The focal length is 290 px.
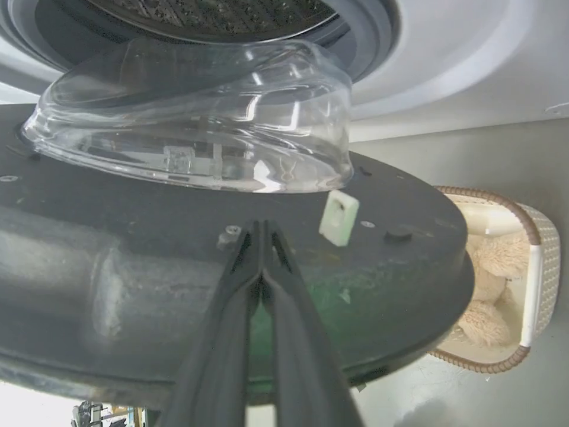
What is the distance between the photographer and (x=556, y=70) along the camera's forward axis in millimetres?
245

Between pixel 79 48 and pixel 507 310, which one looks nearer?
pixel 79 48

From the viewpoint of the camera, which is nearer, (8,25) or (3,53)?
(8,25)

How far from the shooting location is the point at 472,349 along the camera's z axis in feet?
1.41

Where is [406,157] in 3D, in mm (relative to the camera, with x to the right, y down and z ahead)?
(255, -119, 642)

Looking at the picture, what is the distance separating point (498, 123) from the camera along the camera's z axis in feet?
1.55

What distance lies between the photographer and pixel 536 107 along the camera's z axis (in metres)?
0.36

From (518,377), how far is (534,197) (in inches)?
11.25

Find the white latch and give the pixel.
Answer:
[339,218]

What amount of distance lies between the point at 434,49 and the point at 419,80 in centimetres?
7.2

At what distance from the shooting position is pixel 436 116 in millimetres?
428

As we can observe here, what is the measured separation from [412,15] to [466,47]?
66mm

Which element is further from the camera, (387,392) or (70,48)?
(387,392)

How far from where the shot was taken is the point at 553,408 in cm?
44.5

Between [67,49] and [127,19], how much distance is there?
10.9 centimetres

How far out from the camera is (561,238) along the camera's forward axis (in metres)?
0.44

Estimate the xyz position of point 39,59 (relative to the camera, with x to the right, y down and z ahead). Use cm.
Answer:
(-24.1, -15.2, 25.4)

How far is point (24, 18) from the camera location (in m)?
0.19
